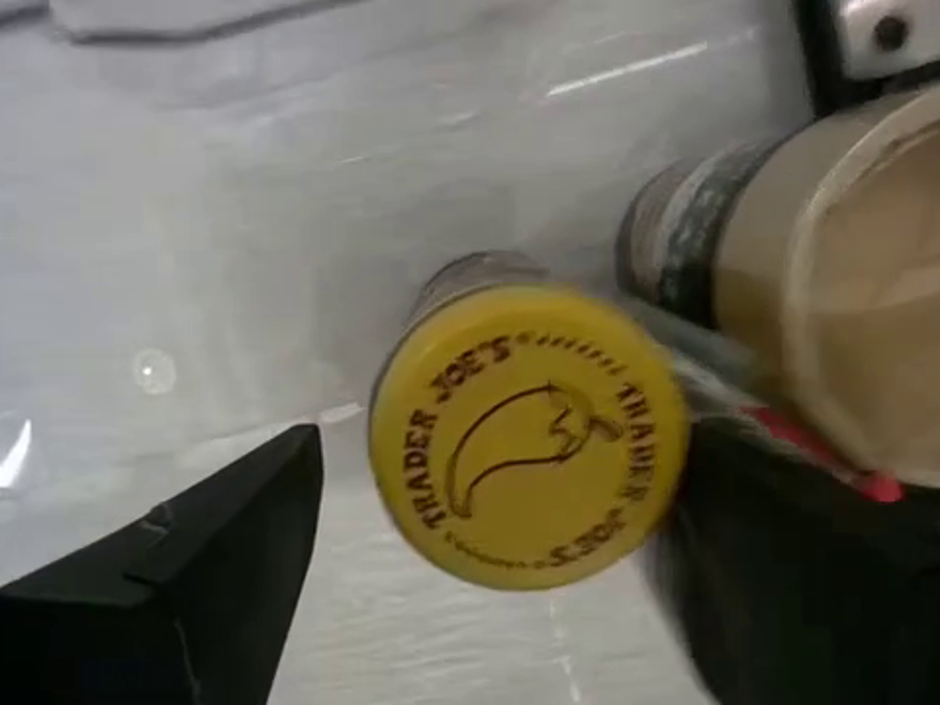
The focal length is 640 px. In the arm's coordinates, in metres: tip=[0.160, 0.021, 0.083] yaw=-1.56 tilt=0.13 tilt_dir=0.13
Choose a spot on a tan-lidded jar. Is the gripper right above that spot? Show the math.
Tan-lidded jar: at (937, 294)
Where the gripper would land: (514, 459)
Error right in the image ≈ 0.063 m
Error up in the image ≈ 0.029 m
Image right, in the arm's axes = (cos(yaw), sin(yaw)) = (cos(-1.56), sin(-1.56)) = (0.011, -1.000)
Image up, in the arm's axes = (-sin(yaw), cos(yaw)) = (1.000, 0.011)
Move = error right · image right + error up · image up = 0.063 · (0.011, -1.000) + 0.029 · (1.000, 0.011) = (0.030, -0.063) m
New position = tip + move = (0.160, 0.021) + (0.030, -0.063) = (0.190, -0.042) m
Length of the move = √(0.030² + (-0.063)²) = 0.070 m
Lined up (within 0.02 m)? 0.070 ≥ 0.02, so no
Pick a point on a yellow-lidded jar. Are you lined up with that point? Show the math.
Yellow-lidded jar: at (529, 461)
Where the gripper would land: (514, 459)
Error right in the image ≈ 0.001 m
Error up in the image ≈ 0.005 m
Image right, in the arm's axes = (cos(yaw), sin(yaw)) = (cos(-1.56), sin(-1.56)) = (0.011, -1.000)
Image up, in the arm's axes = (-sin(yaw), cos(yaw)) = (1.000, 0.011)
Move = error right · image right + error up · image up = 0.001 · (0.011, -1.000) + 0.005 · (1.000, 0.011) = (0.005, -0.001) m
New position = tip + move = (0.160, 0.021) + (0.005, -0.001) = (0.165, 0.020) m
Length of the move = √(0.005² + (-0.001)²) = 0.005 m
Lined up (within 0.02 m)? 0.005 < 0.02, so yes
